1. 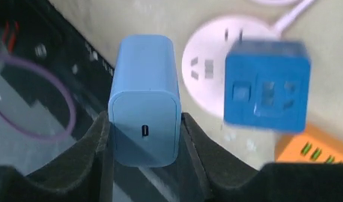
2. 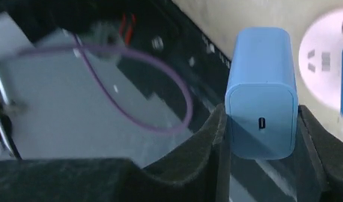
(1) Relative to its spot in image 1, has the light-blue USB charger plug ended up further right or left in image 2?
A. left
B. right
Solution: B
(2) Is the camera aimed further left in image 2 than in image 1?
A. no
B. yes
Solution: B
